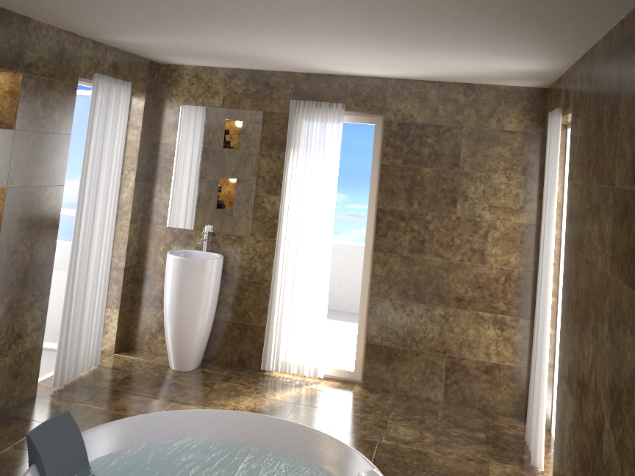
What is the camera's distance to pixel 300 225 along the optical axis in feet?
17.7

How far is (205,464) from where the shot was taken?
3831 mm

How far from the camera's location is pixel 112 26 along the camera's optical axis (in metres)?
3.89

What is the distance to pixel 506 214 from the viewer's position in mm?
5056

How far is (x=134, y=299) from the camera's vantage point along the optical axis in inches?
229

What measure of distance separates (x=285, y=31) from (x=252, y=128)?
76.5 inches

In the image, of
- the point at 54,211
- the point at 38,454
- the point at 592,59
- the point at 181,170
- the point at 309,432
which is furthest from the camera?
the point at 181,170

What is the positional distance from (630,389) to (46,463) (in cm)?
266

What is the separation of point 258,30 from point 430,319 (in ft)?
9.13

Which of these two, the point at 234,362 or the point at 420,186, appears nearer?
the point at 420,186

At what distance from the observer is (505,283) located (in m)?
5.11

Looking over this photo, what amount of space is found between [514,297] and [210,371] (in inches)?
97.6

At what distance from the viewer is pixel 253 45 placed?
410 centimetres

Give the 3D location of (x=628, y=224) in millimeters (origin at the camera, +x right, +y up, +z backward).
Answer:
(1168, 53, -2435)

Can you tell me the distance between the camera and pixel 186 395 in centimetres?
496

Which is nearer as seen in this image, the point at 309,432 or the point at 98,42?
the point at 309,432

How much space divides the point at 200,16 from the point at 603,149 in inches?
84.7

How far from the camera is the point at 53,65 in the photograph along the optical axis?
413 cm

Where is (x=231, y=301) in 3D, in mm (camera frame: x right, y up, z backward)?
(-727, -512, -5621)

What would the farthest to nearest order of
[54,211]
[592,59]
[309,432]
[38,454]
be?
[54,211], [309,432], [38,454], [592,59]

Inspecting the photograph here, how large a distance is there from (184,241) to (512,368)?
2.84 metres

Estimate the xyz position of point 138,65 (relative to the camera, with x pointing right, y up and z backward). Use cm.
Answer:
(-152, 143, -520)

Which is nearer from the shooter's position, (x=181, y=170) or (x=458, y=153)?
(x=458, y=153)
